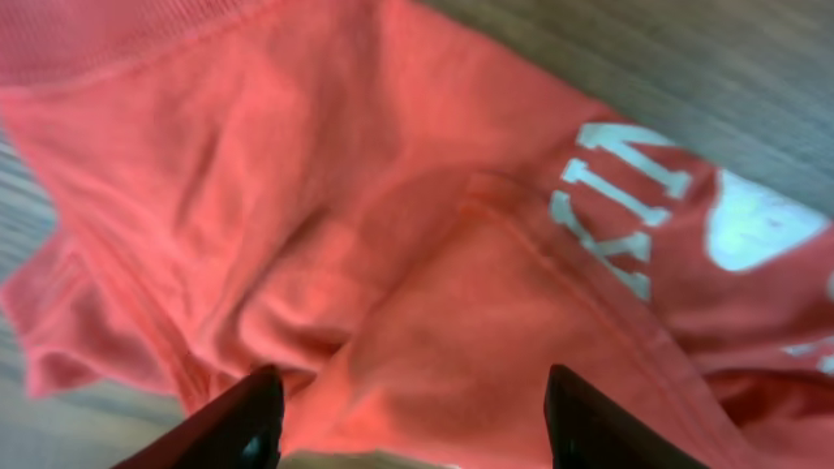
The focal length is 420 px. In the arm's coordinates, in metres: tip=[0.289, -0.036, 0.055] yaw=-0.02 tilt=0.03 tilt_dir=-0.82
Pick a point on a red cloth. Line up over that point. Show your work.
Red cloth: at (366, 214)
Where the gripper would land: (411, 242)
Offset right in the picture ≈ -0.016 m
Offset up in the picture ≈ 0.011 m
Picture right, in the arm's axes = (cos(yaw), sin(yaw)) = (cos(-0.02), sin(-0.02)) = (1.000, -0.020)
Picture up, in the arm's axes = (-sin(yaw), cos(yaw)) = (0.020, 1.000)
Move = offset right * picture right + offset up * picture up = -0.016 * (1.000, -0.020) + 0.011 * (0.020, 1.000) = (-0.016, 0.011) m
New position = tip + move = (0.289, -0.036) + (-0.016, 0.011) = (0.273, -0.025) m
Distance to move = sqrt((-0.016)^2 + 0.011^2) = 0.019 m
Lined up already (within 0.02 m)? 0.019 < 0.02, so yes
